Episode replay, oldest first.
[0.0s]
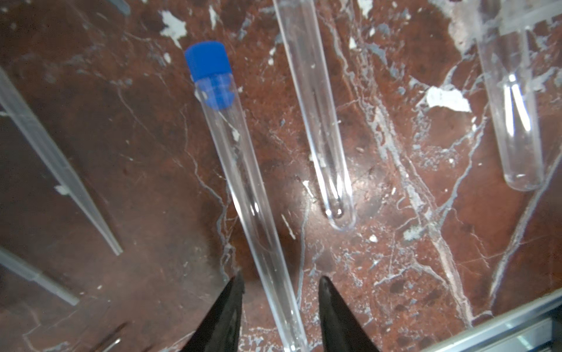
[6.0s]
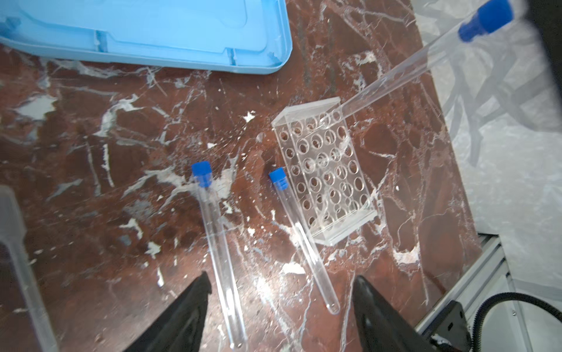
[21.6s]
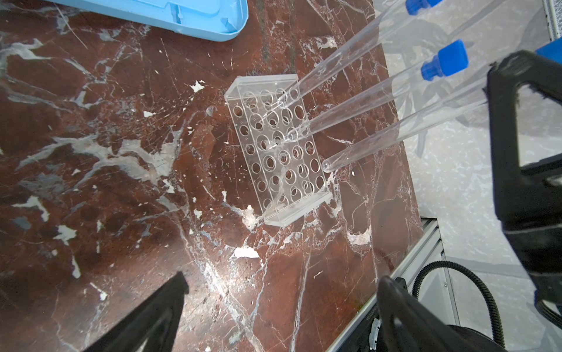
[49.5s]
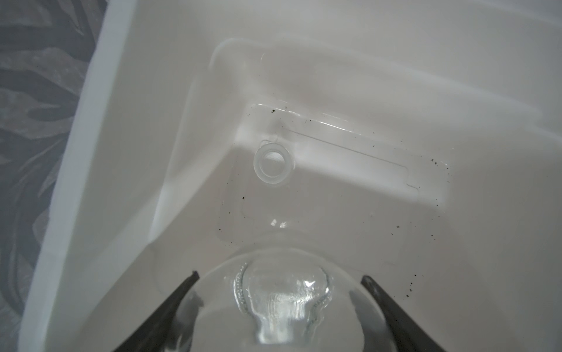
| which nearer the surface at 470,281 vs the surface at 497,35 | surface at 497,35 |
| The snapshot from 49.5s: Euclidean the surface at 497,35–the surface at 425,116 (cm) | 9.0 |
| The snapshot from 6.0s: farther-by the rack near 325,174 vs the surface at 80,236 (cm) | 9.9 |
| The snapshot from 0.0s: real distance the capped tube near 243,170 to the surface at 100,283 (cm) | 9.0 |
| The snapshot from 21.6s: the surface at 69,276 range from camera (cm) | 12.8 |
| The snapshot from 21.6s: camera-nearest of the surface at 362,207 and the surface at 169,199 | surface at 169,199 |
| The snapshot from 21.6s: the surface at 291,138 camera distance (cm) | 24.2 |
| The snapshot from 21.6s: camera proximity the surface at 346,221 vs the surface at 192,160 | surface at 192,160 |
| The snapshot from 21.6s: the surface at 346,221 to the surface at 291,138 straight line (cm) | 14.3 |
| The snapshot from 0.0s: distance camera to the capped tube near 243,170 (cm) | 9.6 |
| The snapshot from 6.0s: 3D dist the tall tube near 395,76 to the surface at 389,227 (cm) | 20.0 |
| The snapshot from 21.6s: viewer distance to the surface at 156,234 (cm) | 15.8 |
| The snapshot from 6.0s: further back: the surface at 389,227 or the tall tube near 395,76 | surface at 389,227 |
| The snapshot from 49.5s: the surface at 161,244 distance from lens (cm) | 15.5 |
